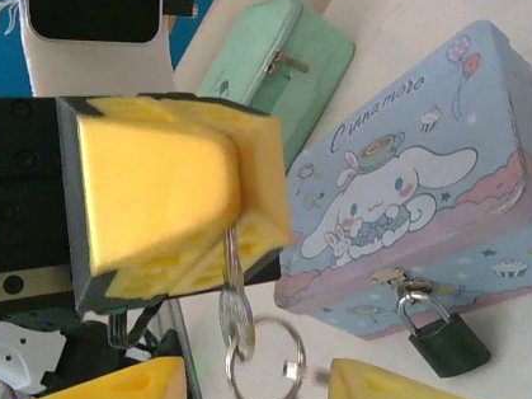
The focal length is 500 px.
Query: how wide the padlock is? Tell me briefly.
Result: Approximately 30 mm.
Query: From end to end, how long is the padlock? Answer in a sentence.
Result: My estimate is 53 mm.
Query: Estimate the camera's range to the padlock. Answer in a sentence.
Result: It's 261 mm away.
